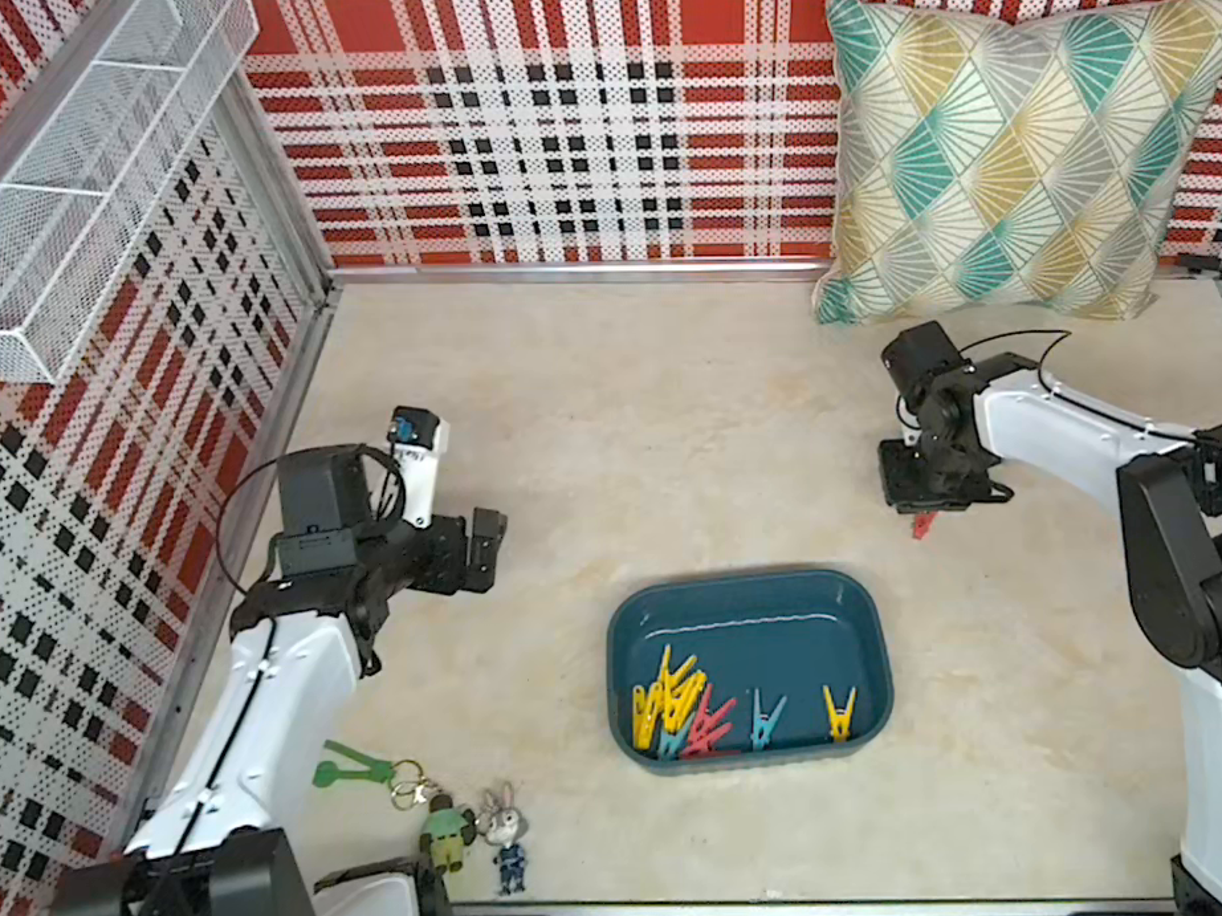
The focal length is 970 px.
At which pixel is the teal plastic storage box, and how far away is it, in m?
(823, 626), 0.933 m
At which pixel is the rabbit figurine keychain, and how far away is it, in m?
(504, 826), 0.798 m
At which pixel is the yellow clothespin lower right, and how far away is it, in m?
(839, 719), 0.866 m
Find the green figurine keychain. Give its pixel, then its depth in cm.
(452, 827), 80.7 cm
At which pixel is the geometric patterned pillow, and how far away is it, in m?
(1029, 163), 0.956 m
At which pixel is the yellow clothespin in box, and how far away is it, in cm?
(669, 700), 86.7 cm
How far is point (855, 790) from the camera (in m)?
0.845
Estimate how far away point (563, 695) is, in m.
0.895
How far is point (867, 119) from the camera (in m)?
0.969
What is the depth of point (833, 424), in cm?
110.7
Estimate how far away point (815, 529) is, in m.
1.029
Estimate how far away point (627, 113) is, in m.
1.119
